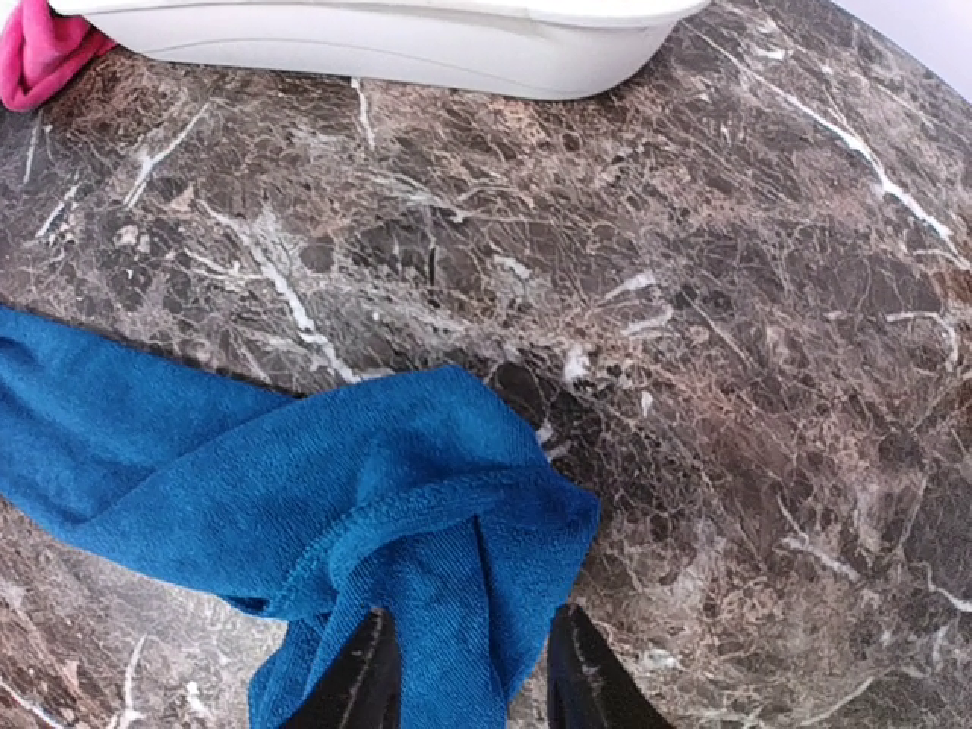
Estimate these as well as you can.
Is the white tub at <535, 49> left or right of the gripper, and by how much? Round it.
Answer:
It comes to 1 inch to the right.
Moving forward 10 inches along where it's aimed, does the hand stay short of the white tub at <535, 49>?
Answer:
No.
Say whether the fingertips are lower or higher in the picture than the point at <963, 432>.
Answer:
In the picture, the fingertips appear lower than the point at <963, 432>.
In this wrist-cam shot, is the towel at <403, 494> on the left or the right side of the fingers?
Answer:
Looks like left.
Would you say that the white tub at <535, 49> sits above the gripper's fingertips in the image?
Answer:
Yes.
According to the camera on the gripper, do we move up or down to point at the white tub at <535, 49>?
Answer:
Up, as the camera sees it.
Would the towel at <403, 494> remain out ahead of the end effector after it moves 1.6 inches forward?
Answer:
Yes.
